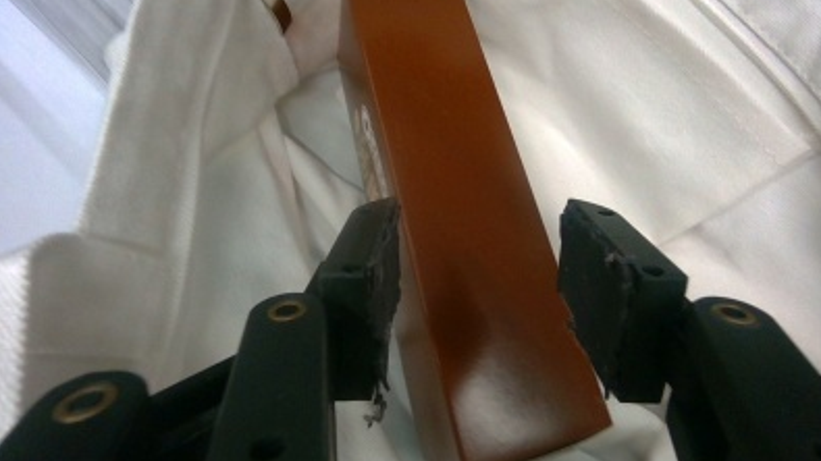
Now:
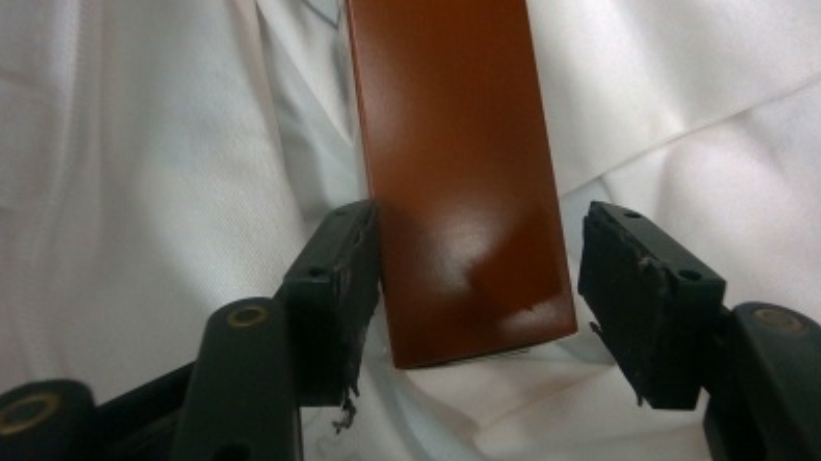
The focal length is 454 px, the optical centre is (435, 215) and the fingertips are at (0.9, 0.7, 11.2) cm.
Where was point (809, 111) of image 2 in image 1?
[746, 220]
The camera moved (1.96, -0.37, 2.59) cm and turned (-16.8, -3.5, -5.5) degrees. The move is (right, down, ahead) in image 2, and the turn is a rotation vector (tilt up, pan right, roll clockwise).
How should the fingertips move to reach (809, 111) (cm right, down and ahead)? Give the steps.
Same point in image 1: (746, 220)
Lens distortion: small
Without the rotation = (746, 220) rotated by (16.8, 3.5, 5.5) degrees = (804, 115)
Parallax in x = 804 − 809 = -5 px, too small to triangulate
Depth by eye ≈ 14.6 cm
Right of the camera ≈ 12.2 cm
Down from the camera ≈ -3.4 cm
Offset = (right, down, depth) − fingertips = (12.2, -3.4, 14.6) − (0.9, 0.7, 11.2) = (11.3, -4.1, 3.4) cm
Between the fingers? no
